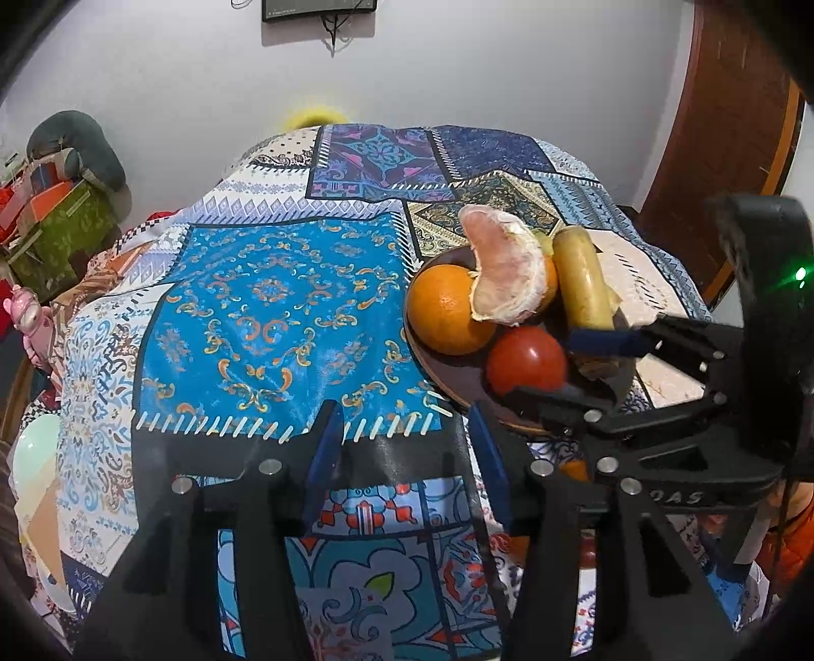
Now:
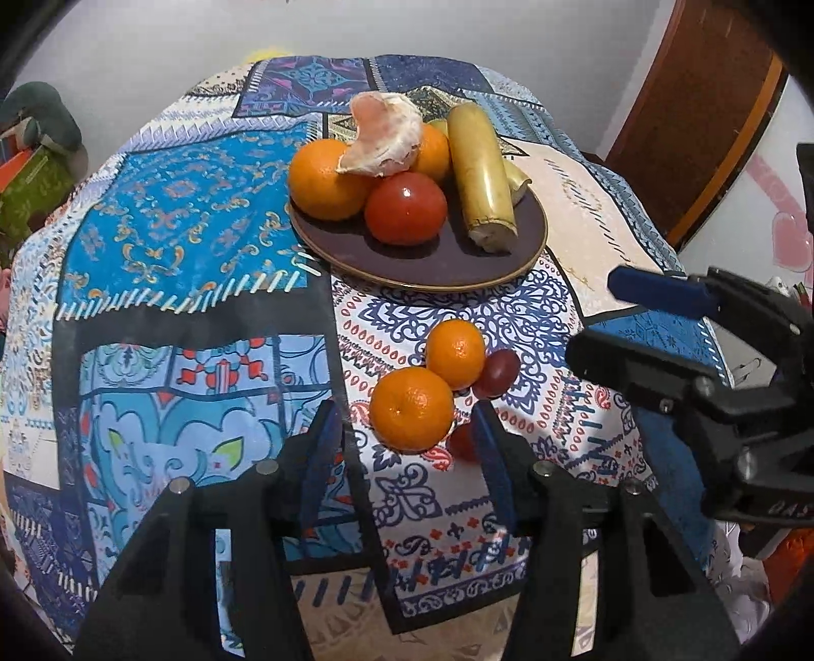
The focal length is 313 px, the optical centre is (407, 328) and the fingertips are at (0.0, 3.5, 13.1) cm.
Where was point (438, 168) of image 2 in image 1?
[549, 298]
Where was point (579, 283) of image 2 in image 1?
[656, 395]
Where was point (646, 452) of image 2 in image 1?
[701, 536]
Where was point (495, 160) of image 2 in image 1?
[602, 291]
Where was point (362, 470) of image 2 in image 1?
[502, 587]
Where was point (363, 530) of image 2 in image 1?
[502, 632]
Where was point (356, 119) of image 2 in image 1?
[473, 243]
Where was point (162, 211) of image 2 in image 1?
[255, 320]
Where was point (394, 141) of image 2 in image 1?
[528, 290]
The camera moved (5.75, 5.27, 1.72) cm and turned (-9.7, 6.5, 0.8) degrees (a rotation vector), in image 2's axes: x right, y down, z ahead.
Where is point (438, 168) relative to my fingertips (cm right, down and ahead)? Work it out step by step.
In image 1: (549, 298)
Lens distortion: too large to triangulate
Depth by eye ≈ 19.9 cm
Right of the camera ≈ 2.2 cm
Down from the camera ≈ -11.3 cm
Offset = (right, down, depth) - fingertips = (2.2, -11.3, 19.9) - (0.0, 3.5, 13.1) = (2.2, -14.8, 6.8) cm
Is that point where the fingertips would close? no
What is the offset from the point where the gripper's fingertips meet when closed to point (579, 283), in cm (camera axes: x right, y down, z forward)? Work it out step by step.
In image 1: (656, 395)
Lens distortion: too large to triangulate
Depth by eye ≈ 21.5 cm
Right of the camera ≈ 13.3 cm
Down from the camera ≈ -3.5 cm
Offset = (right, down, depth) - fingertips = (13.3, -3.5, 21.5) - (0.0, 3.5, 13.1) = (13.3, -7.0, 8.4) cm
Is that point where the fingertips would close? no
